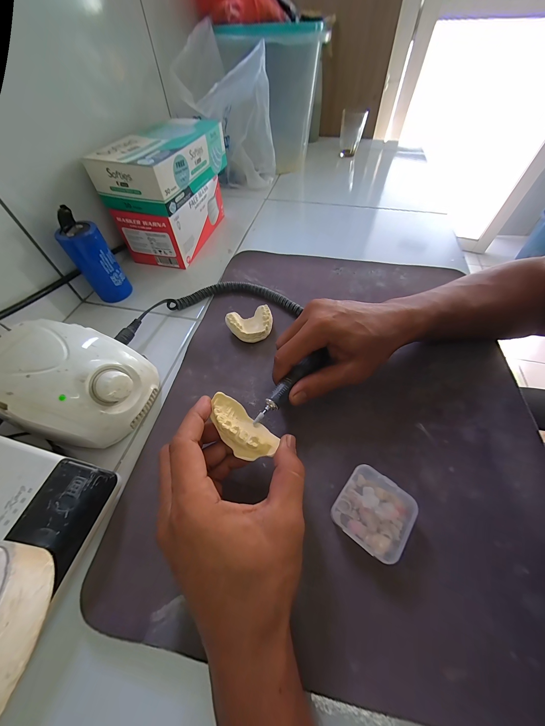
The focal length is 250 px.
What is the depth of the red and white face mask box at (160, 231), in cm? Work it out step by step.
Endpoints: (125, 243), (224, 213)
Actual size ≈ 18.9 cm
Apparent size = √((224 − 125)² + (243 − 213)²) = 103 px
Distance from the camera = focal length × actual size / apparent size = 250 × 18.9 / 103 = 45.9 cm
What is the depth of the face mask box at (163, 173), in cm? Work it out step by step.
Endpoints: (95, 189), (224, 141)
Actual size ≈ 21.8 cm
Apparent size = √((224 − 95)² + (189 − 141)²) = 138 px
Distance from the camera = focal length × actual size / apparent size = 250 × 21.8 / 138 = 39.5 cm
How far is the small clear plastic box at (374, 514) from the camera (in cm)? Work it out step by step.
Endpoints: (340, 491), (408, 537)
Actual size ≈ 7.0 cm
Apparent size = √((408 − 340)² + (537 − 491)²) = 82 px
Distance from the camera = focal length × actual size / apparent size = 250 × 7.0 / 82 = 21.3 cm
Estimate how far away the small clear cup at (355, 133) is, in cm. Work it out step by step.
Endpoints: (355, 110), (350, 157)
Actual size ≈ 13.1 cm
Apparent size = √((355 − 350)² + (157 − 110)²) = 47 px
Distance from the camera = focal length × actual size / apparent size = 250 × 13.1 / 47 = 69.7 cm
